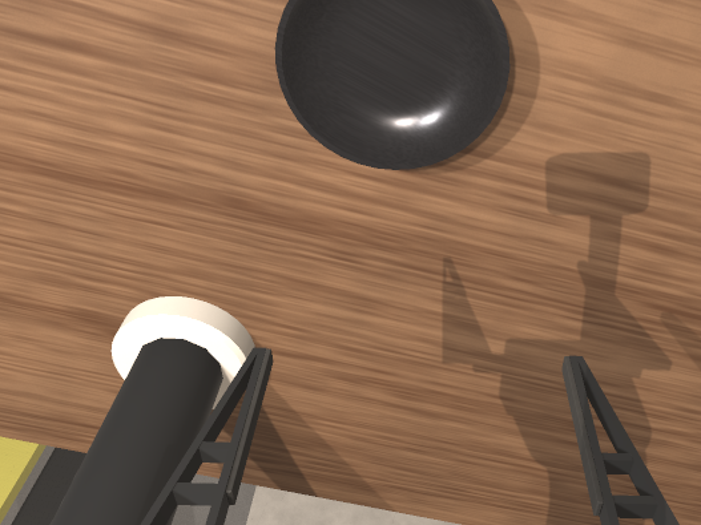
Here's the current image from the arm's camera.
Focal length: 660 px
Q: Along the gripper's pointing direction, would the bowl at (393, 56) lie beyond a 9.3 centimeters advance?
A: yes
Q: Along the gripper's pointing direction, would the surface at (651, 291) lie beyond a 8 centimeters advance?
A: yes
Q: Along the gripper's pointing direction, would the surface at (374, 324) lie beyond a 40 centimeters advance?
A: no
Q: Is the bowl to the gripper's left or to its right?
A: left
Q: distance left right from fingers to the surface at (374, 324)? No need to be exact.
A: left 3 centimeters
